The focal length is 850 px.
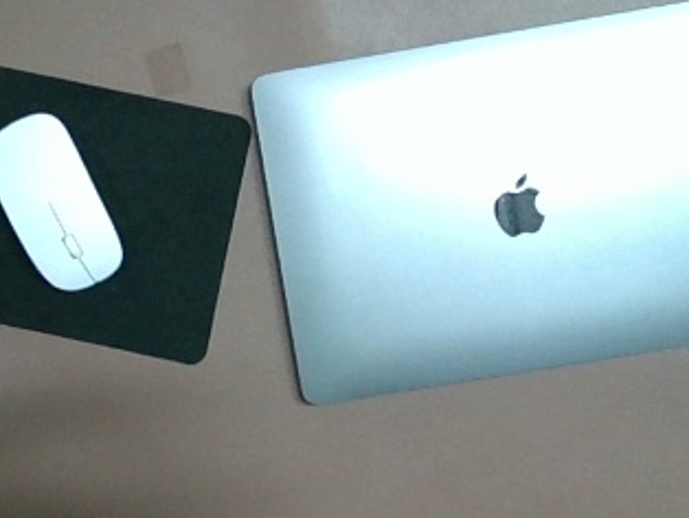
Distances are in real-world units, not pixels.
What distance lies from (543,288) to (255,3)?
9.93 inches

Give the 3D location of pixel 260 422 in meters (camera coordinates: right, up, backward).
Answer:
(-0.056, -0.107, -0.548)

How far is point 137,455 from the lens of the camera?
54.4cm

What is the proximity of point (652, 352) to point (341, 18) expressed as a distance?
0.289 metres

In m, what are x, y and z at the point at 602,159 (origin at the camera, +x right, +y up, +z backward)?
(0.157, 0.061, -0.548)

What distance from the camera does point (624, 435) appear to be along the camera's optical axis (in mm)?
565

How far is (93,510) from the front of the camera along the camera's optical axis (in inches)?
21.40

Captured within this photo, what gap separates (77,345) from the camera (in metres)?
0.537

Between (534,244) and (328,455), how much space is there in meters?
0.188

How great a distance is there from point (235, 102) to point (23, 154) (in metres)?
0.135

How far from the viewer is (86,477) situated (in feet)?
1.779

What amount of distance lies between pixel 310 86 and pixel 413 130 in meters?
0.069

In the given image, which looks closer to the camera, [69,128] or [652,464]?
[69,128]

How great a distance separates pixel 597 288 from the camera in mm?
552

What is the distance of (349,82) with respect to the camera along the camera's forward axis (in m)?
0.535

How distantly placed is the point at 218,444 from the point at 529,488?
0.207m

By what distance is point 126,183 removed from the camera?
533mm

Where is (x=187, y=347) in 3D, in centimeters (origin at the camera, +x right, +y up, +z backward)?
(-10.2, -5.8, -54.2)

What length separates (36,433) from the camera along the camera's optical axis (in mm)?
538
